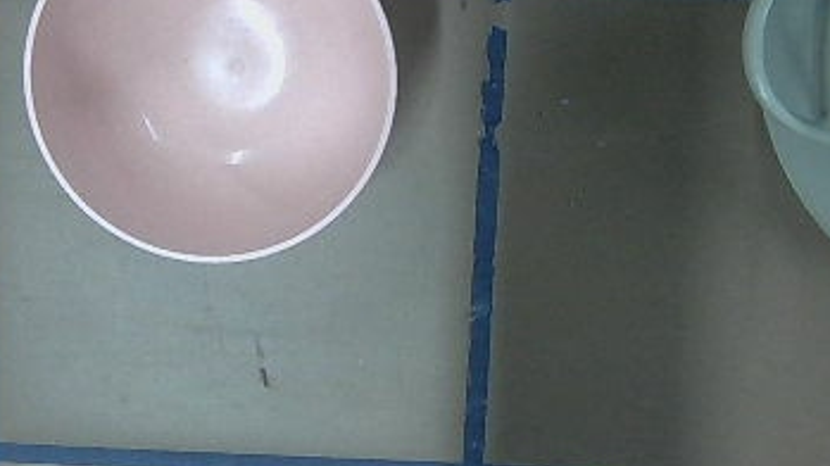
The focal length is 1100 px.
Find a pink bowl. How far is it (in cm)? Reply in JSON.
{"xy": [208, 41], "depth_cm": 49.7}
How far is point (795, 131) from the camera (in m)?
0.427
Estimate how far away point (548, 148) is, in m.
0.506
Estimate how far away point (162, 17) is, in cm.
49.3
